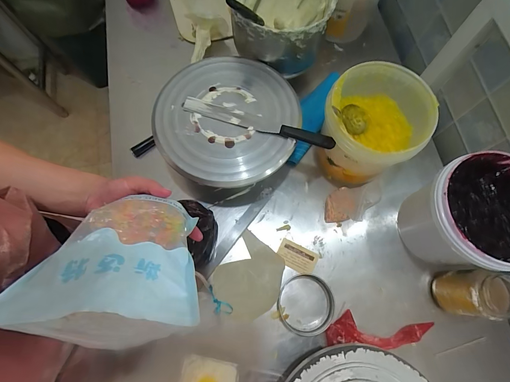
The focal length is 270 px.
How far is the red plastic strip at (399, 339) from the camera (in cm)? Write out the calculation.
Edge pixels: (329, 326), (426, 332)
Real size parallel to the image plane ≈ 20.0 cm
Apparent size = √((426 - 329)² + (332 - 326)²) = 97 px
Distance from the camera = focal length × real size / apparent size = 270 × 20.0 / 97 = 55.7 cm
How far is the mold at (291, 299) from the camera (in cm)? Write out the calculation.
Edge pixels: (305, 273), (305, 336)
Real size parallel to the image plane ≈ 12.9 cm
Apparent size = 336 - 273 = 63 px
Distance from the camera = focal length × real size / apparent size = 270 × 12.9 / 63 = 55.3 cm
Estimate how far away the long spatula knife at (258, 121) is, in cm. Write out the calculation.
Edge pixels: (183, 102), (335, 145)
Real size parallel to the image plane ≈ 31.8 cm
Apparent size = √((335 - 183)² + (145 - 102)²) = 158 px
Distance from the camera = focal length × real size / apparent size = 270 × 31.8 / 158 = 54.3 cm
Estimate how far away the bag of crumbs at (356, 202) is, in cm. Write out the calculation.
Edge pixels: (324, 208), (381, 197)
Real size parallel to the image plane ≈ 12.7 cm
Apparent size = √((381 - 324)² + (208 - 197)²) = 58 px
Distance from the camera = focal length × real size / apparent size = 270 × 12.7 / 58 = 59.1 cm
